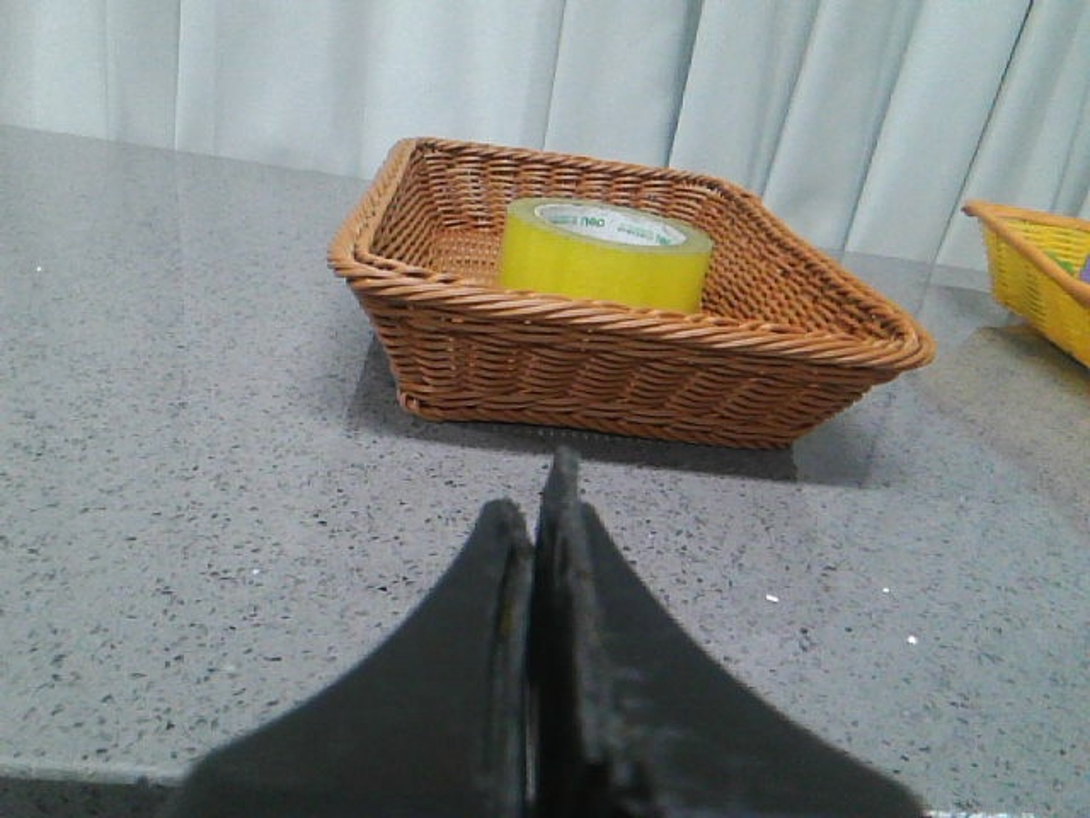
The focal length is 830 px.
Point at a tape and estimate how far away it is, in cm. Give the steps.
Position in the image: (576, 247)
Edge pixels: (503, 237), (707, 267)
Size in pixels = √((707 − 503)² + (267 − 237)²) = 206 px
Actual size ≈ 10.4 cm
Depth = focal length × actual size ÷ size in pixels = 830 × 10.4 ÷ 206 = 41.9 cm
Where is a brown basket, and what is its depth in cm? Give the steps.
Position in the image: (789, 339)
Edge pixels: (333, 267), (926, 337)
Size in pixels = √((926 − 333)² + (337 − 267)²) = 597 px
Actual size ≈ 23.1 cm
Depth = focal length × actual size ÷ size in pixels = 830 × 23.1 ÷ 597 = 32.1 cm
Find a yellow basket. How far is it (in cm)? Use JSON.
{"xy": [1027, 242], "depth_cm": 57.7}
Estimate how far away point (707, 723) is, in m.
0.07
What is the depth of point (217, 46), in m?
0.69
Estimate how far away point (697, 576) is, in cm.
27.2
